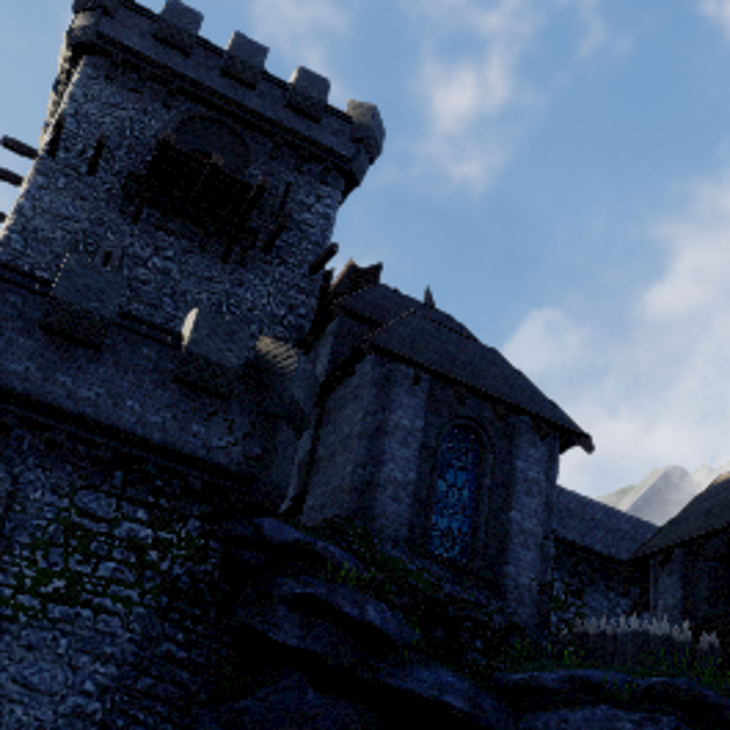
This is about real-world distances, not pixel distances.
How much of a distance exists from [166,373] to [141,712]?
720 centimetres

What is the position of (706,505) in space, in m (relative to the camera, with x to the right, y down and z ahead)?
(10.80, 4.54, 27.93)

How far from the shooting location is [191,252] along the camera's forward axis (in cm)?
2860

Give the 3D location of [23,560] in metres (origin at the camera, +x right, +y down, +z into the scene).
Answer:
(-6.66, 3.85, 16.75)

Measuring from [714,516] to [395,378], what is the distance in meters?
11.4

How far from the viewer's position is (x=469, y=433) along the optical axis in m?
23.7

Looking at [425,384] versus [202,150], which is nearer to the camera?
[425,384]

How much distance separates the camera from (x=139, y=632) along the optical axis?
1715 centimetres

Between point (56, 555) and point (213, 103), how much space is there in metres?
19.2

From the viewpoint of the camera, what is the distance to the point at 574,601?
38.3 m

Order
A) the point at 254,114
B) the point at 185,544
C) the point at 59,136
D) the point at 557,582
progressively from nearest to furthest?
the point at 185,544, the point at 59,136, the point at 254,114, the point at 557,582

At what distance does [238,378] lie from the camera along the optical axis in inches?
781

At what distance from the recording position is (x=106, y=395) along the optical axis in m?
18.6

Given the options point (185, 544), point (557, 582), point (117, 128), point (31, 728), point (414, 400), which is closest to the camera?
point (31, 728)

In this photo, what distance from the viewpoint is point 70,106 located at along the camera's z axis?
94.9 ft

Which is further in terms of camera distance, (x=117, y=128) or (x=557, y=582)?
(x=557, y=582)

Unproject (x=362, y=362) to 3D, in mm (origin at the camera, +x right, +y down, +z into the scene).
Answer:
(-94, 5, 23610)

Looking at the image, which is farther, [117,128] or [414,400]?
[117,128]

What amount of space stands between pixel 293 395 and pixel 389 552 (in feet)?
13.9

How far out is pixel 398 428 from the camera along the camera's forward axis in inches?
864

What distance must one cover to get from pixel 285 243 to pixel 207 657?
649 inches

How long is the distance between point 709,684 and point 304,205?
20.9m

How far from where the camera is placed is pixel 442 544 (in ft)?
71.2
